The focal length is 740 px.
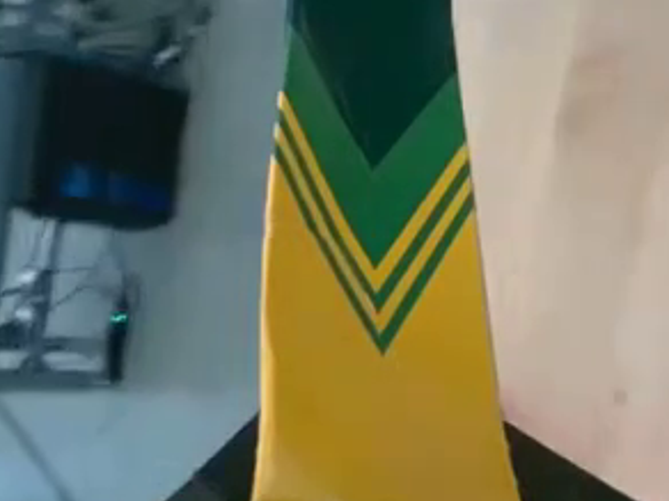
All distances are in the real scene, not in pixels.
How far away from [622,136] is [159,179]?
7.371 feet

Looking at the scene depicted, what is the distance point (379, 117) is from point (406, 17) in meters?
0.022

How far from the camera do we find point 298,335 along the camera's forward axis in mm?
74

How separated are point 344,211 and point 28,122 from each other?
7.521ft

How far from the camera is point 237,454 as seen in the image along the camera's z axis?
79mm

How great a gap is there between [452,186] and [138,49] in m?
2.785

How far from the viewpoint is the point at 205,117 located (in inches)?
92.47

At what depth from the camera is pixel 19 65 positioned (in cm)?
214.1

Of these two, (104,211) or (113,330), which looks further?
(113,330)

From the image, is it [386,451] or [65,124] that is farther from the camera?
[65,124]

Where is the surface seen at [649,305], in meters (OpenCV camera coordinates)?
(0.117, 0.021, 0.281)

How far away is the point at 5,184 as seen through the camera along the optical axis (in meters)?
2.169

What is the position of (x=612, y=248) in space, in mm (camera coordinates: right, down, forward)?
(109, -1, 296)

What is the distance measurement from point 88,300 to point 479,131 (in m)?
2.430

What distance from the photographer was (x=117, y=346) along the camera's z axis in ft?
8.504

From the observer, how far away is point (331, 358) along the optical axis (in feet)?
0.237

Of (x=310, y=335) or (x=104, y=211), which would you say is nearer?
(x=310, y=335)

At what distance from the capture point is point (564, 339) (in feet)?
1.005

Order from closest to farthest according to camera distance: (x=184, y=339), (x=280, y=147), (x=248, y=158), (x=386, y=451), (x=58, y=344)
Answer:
1. (x=386, y=451)
2. (x=280, y=147)
3. (x=248, y=158)
4. (x=184, y=339)
5. (x=58, y=344)

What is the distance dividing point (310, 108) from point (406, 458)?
0.046m

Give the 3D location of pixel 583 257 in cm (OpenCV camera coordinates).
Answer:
(10.0, 0.3, 30.5)

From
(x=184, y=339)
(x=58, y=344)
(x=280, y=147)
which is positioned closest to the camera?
(x=280, y=147)

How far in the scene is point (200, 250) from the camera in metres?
2.291
